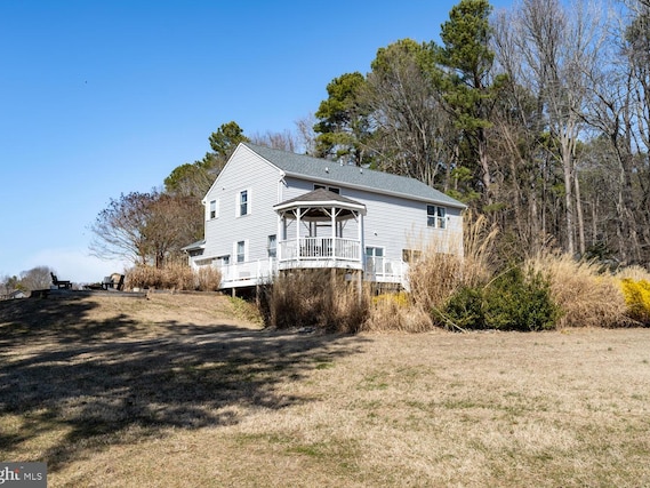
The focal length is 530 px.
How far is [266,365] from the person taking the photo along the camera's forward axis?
7135 millimetres

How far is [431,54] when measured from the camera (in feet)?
104

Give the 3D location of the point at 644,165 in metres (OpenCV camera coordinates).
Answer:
(16.52, -4.07, 27.20)

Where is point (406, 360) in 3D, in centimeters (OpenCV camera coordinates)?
(112, 161, 735)

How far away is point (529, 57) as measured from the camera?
2747 cm

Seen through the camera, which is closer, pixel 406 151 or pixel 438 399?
pixel 438 399

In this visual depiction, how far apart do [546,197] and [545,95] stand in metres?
7.75

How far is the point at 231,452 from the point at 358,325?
6.73 meters

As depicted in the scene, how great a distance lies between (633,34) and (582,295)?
13838mm

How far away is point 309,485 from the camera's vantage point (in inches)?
132

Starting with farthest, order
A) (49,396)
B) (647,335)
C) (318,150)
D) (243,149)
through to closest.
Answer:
(318,150) > (243,149) > (647,335) > (49,396)

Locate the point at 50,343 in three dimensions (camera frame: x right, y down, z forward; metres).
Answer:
(-5.84, 2.12, 11.44)

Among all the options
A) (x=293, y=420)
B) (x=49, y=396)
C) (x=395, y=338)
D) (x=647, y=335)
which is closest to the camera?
(x=293, y=420)

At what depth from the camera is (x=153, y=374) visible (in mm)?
6720

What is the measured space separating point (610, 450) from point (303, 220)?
17.3m

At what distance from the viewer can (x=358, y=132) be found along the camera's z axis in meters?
36.7

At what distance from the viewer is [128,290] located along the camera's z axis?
66.5ft

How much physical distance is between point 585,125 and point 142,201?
82.6ft

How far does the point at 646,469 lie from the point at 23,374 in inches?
276

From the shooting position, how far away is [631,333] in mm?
11603

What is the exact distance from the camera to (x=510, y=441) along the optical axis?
410 centimetres

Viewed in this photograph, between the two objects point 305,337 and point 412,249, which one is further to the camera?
point 412,249

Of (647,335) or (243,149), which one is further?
(243,149)
